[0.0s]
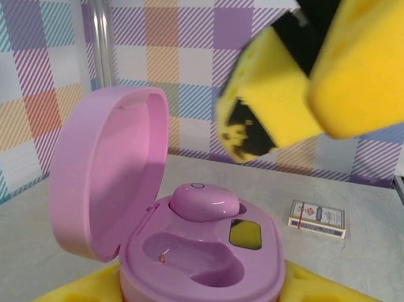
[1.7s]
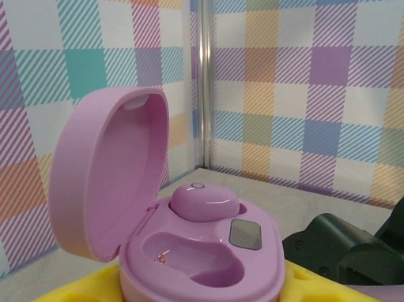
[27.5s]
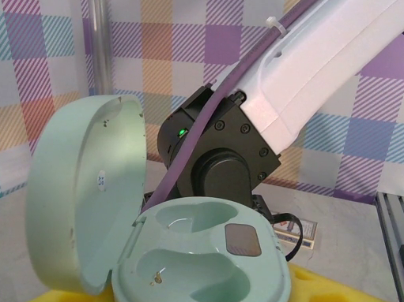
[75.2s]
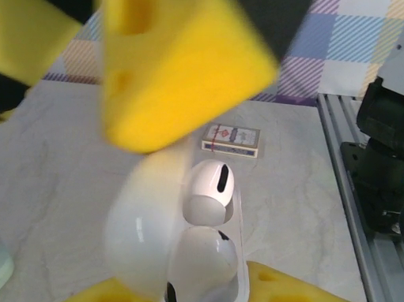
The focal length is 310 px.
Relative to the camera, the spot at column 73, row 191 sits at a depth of 16.1 inches.
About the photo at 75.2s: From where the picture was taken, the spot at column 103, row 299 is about 2.6 inches away.
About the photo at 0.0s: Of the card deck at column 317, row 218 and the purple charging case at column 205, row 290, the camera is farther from the card deck.
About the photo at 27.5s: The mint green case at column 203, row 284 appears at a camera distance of 2.5 inches.
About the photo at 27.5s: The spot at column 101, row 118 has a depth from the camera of 2.8 inches.
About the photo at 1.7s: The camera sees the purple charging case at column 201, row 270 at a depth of 2.8 inches.
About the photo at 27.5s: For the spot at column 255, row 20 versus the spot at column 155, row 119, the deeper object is the spot at column 155, row 119.
